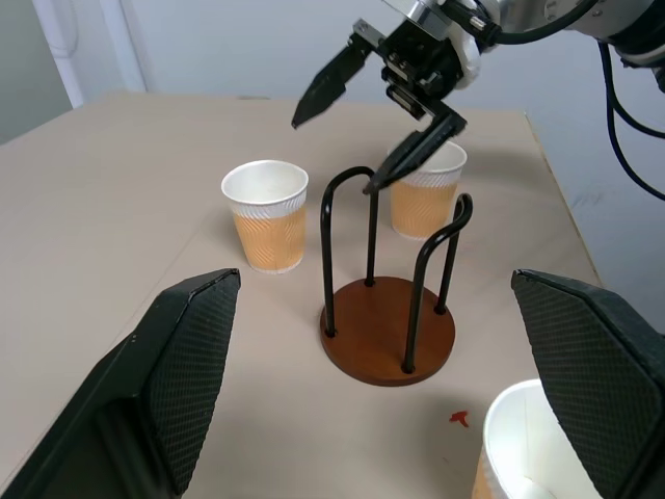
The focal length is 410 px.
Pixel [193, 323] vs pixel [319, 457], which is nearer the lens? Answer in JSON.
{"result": "pixel [193, 323]"}

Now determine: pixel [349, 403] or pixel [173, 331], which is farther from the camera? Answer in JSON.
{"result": "pixel [349, 403]"}

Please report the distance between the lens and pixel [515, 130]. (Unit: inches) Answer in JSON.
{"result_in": 23.6}

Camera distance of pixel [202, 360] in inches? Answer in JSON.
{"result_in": 3.1}

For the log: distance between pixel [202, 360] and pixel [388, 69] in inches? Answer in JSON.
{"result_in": 10.3}

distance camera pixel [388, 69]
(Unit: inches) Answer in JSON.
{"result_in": 11.2}

